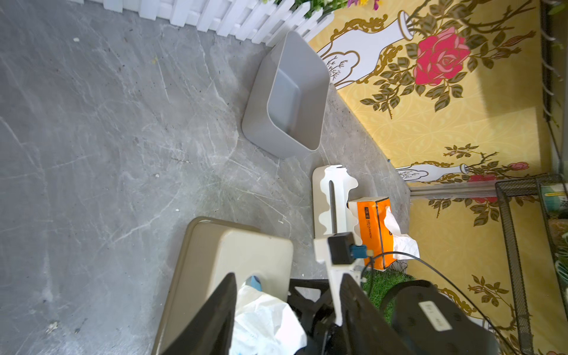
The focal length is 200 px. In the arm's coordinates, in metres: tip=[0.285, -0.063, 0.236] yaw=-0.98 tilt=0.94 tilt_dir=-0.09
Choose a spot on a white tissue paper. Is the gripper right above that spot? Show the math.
White tissue paper: pixel (273, 327)
Going straight down, the gripper lands at: (172, 242)
Gap right in the picture ~ 0.078 m
Gap up in the picture ~ -0.076 m
Picture right, in the arm's axes = (cos(yaw), sin(yaw)) = (cos(-0.98), sin(-0.98)) = (0.557, -0.830)
Picture up, in the arm's axes = (-sin(yaw), cos(yaw)) = (0.830, 0.557)
Move = gap right * picture right + gap up * picture up = 0.078 * (0.557, -0.830) + (-0.076) * (0.830, 0.557) = (-0.020, -0.107) m
Goal = tip + move = (0.285, -0.063) + (-0.020, -0.107) = (0.265, -0.170) m
Length of the move = sqrt((-0.020)**2 + (-0.107)**2) = 0.109 m
Lined up (within 0.02 m)? 0.109 >= 0.02, so no
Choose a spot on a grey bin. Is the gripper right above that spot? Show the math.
Grey bin: pixel (282, 121)
Going straight down, the gripper lands at: (172, 242)
Gap right in the picture ~ 0.188 m
Gap up in the picture ~ 0.219 m
Picture right, in the arm's axes = (cos(yaw), sin(yaw)) = (cos(-0.98), sin(-0.98)) = (0.557, -0.830)
Picture up, in the arm's axes = (-sin(yaw), cos(yaw)) = (0.830, 0.557)
Move = gap right * picture right + gap up * picture up = 0.188 * (0.557, -0.830) + 0.219 * (0.830, 0.557) = (0.286, -0.034) m
Goal = tip + move = (0.285, -0.063) + (0.286, -0.034) = (0.571, -0.097) m
Length of the move = sqrt(0.286**2 + (-0.034)**2) = 0.288 m
Lined up (within 0.02 m)? 0.288 >= 0.02, so no
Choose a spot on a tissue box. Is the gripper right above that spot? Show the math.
Tissue box: pixel (367, 207)
Going straight down, the gripper lands at: (172, 242)
Gap right in the picture ~ 0.413 m
Gap up in the picture ~ 0.052 m
Picture right, in the arm's axes = (cos(yaw), sin(yaw)) = (cos(-0.98), sin(-0.98)) = (0.557, -0.830)
Picture up, in the arm's axes = (-sin(yaw), cos(yaw)) = (0.830, 0.557)
Move = gap right * picture right + gap up * picture up = 0.413 * (0.557, -0.830) + 0.052 * (0.830, 0.557) = (0.273, -0.314) m
Goal = tip + move = (0.285, -0.063) + (0.273, -0.314) = (0.558, -0.377) m
Length of the move = sqrt(0.273**2 + (-0.314)**2) = 0.416 m
Lined up (within 0.02 m)? 0.416 >= 0.02, so no
